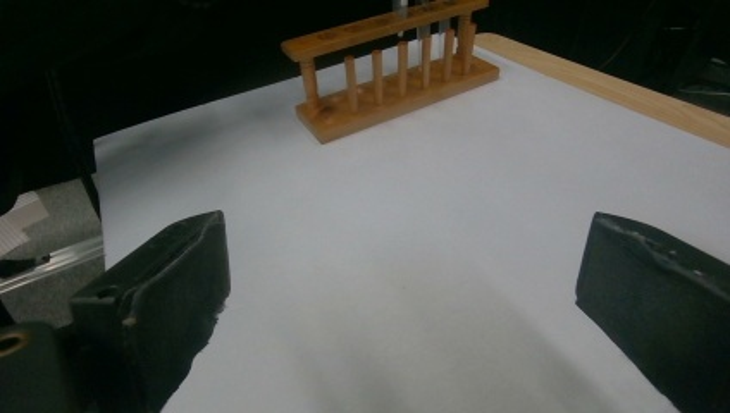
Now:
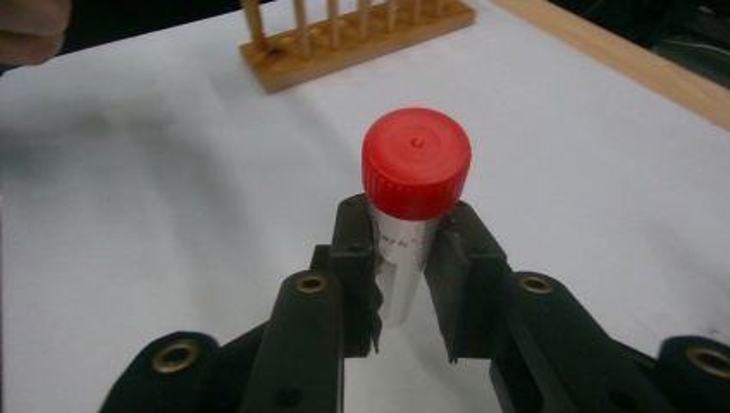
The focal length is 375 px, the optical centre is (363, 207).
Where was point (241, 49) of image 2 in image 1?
[297, 108]
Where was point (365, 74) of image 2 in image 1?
[406, 124]
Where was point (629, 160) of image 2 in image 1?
[658, 186]
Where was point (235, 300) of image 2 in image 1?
[307, 314]
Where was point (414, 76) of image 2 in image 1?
[449, 124]
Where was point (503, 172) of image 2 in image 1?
[540, 200]
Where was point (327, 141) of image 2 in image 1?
[378, 180]
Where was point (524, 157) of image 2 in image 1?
[558, 186]
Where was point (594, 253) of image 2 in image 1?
hidden
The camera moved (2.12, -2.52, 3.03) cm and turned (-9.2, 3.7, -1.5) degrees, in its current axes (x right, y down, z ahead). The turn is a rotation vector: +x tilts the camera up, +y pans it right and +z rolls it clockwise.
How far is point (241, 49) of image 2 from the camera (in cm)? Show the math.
In image 1: (297, 108)
Lens distortion: small
With the camera's turn undone = (297, 108) rotated by (9.2, -3.7, 1.5) degrees = (271, 36)
Parallax in x = 271 - 241 = 30 px
Pixels from centre = 271 - 363 = -92 px
Depth = (focal length * move right - pixels from centre * move ahead) / parallax = (375 * 2.12 - (-92) * 3.03) / 30 = (795 - (-278.76)) / 30 = 1073.76 / 30 = 35.8 cm
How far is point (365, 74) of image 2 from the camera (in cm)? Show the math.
In image 1: (406, 124)
Lens distortion: small
With the camera's turn undone = (406, 124) rotated by (9.2, -3.7, 1.5) degrees = (386, 60)
Parallax in x = 386 - 365 = 21 px
Pixels from centre = 386 - 363 = 23 px
Depth = (focal length * move right - pixels from centre * move ahead) / parallax = (375 * 2.12 - 23 * 3.03) / 21 = (795 - 69.69) / 21 = 725.31 / 21 = 34.5 cm
